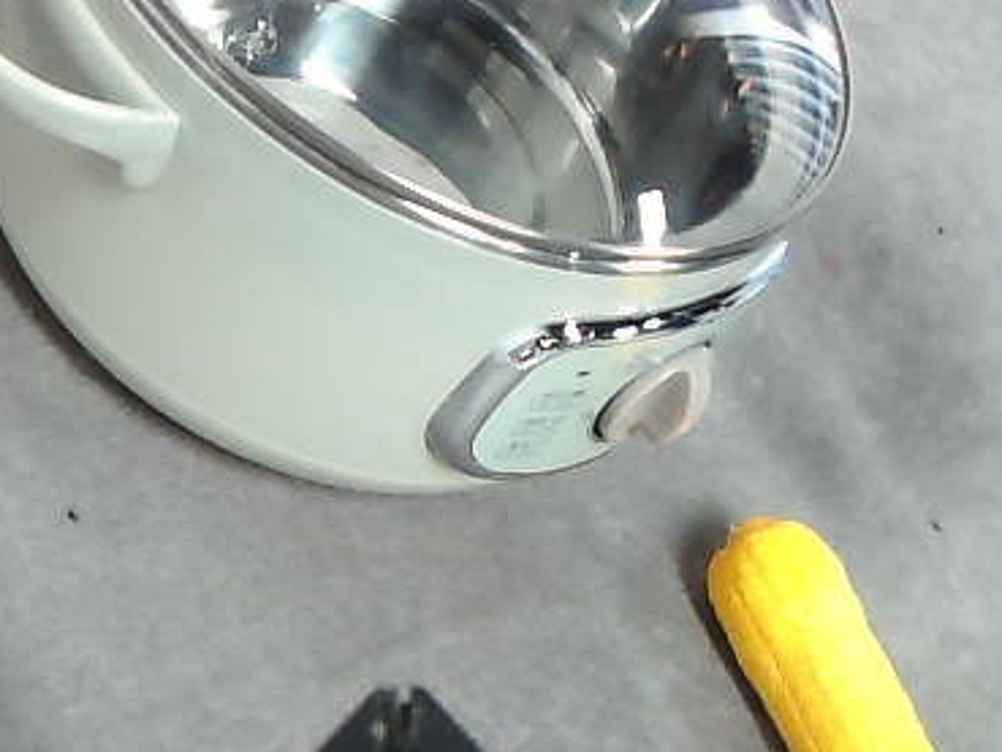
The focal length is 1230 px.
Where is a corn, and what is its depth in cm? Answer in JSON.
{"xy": [837, 709], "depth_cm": 39.9}
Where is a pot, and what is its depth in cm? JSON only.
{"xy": [300, 291], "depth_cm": 30.1}
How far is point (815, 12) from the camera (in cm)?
38.9
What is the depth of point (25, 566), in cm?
34.8
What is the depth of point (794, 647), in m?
0.406
